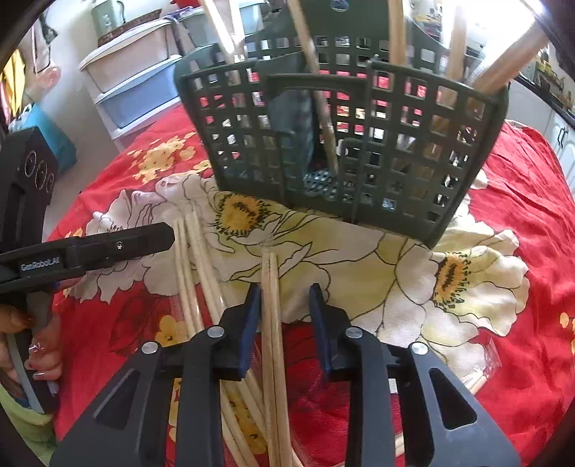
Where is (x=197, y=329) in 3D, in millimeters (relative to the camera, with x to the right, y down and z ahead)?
(-52, 55, 115)

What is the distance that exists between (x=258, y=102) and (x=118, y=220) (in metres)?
0.18

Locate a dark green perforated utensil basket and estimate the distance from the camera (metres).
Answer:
(345,144), 0.103 metres

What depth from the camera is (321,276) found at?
123 millimetres

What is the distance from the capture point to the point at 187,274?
0.450ft

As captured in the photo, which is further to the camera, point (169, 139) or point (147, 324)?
point (169, 139)

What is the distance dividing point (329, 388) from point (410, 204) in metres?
0.11

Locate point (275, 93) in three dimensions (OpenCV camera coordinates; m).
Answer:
(-0.005, -0.071, 0.093)

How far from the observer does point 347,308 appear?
11.2 centimetres

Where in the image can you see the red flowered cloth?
(510,216)

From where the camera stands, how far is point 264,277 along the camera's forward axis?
12.8 cm

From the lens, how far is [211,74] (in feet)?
0.31

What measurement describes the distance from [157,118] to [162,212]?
2.241ft

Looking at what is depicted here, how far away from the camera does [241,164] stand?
0.15 meters

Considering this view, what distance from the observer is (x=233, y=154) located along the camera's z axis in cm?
14.3

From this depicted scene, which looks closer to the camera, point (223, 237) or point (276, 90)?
point (276, 90)

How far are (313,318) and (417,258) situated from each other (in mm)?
73

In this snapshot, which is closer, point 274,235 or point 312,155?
point 274,235

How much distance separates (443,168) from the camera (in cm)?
8.5
